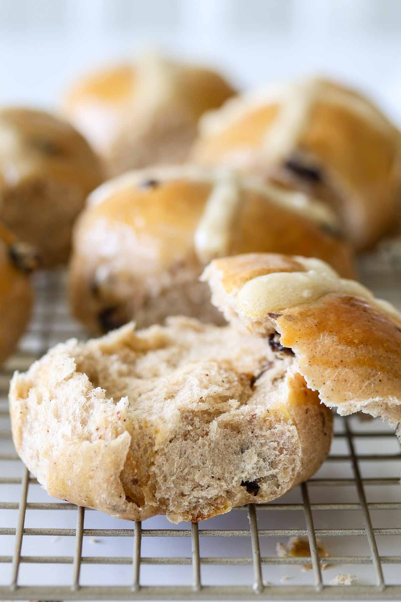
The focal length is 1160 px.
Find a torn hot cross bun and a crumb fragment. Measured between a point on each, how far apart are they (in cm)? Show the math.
Torn hot cross bun: pixel (168, 421), depth ≈ 26.7 cm
Crumb fragment: pixel (301, 550), depth ≈ 27.5 cm
Gap in the image plane ≈ 4.5 cm
Depth gap = 27.5 − 26.7 = 0.8 cm
Distance = √(gap in the image plane² + depth gap²) = √(4.5² + 0.8²) = 4.6 cm
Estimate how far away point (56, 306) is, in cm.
40.3
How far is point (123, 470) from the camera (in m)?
0.263
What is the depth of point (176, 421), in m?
0.267
